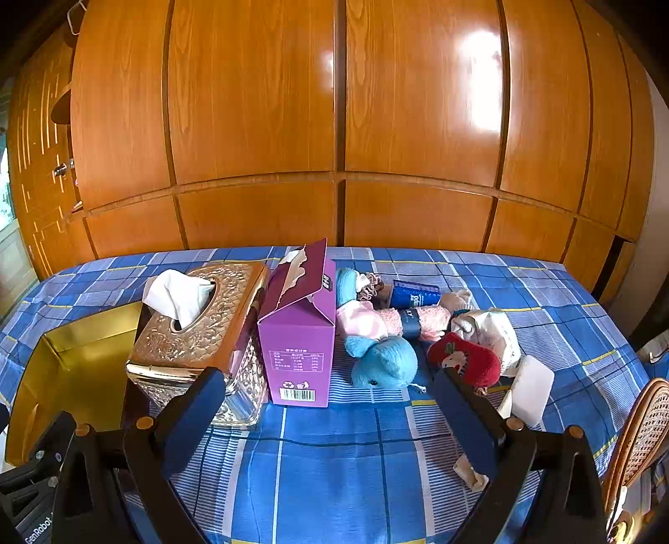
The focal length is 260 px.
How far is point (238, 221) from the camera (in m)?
0.550
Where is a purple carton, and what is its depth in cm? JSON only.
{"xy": [299, 335], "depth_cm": 19.7}
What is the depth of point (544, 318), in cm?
36.2
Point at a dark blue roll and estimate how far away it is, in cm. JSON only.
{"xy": [413, 295], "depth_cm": 34.9}
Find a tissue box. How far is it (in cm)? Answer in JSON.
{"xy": [200, 326], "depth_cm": 20.4}
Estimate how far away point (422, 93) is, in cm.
38.2
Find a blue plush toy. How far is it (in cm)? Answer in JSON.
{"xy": [385, 360], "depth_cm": 23.8}
